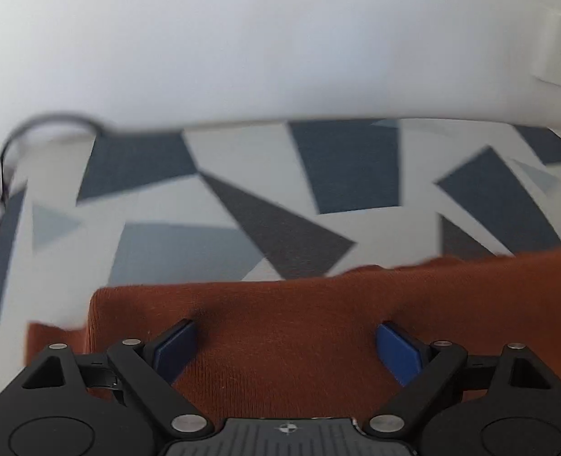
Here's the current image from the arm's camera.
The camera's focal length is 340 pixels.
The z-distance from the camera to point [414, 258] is 200 millimeters.
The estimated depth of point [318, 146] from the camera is 274 millimeters.
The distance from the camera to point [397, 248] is 206 millimeters.
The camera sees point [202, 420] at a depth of 60 millimeters.
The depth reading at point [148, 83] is 270 millimeters.
